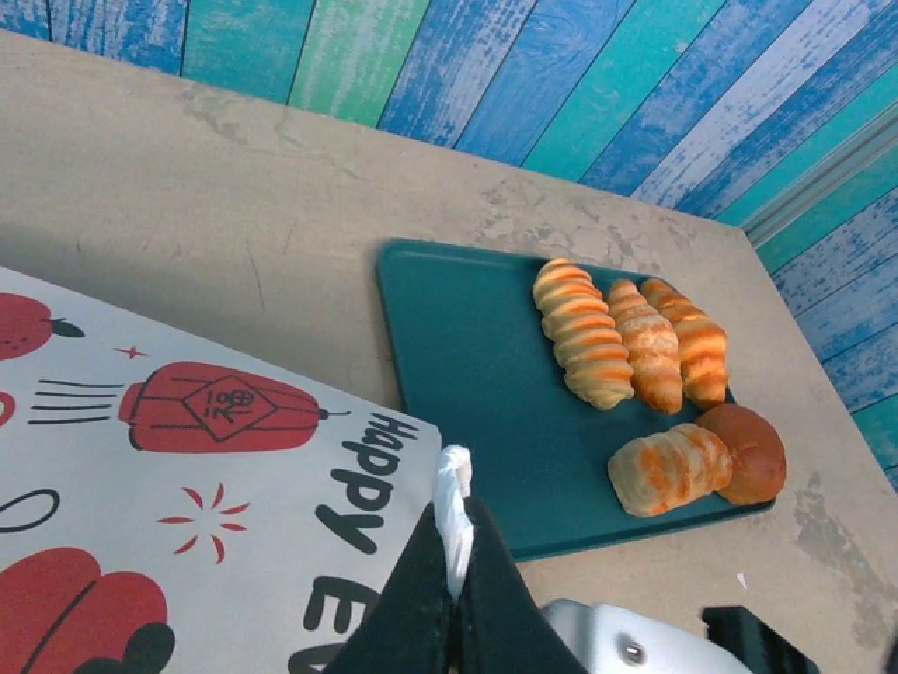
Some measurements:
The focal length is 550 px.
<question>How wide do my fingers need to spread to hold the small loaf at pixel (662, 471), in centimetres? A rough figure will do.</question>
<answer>6cm</answer>
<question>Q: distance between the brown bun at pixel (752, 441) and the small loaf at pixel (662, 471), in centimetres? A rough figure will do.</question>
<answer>12cm</answer>
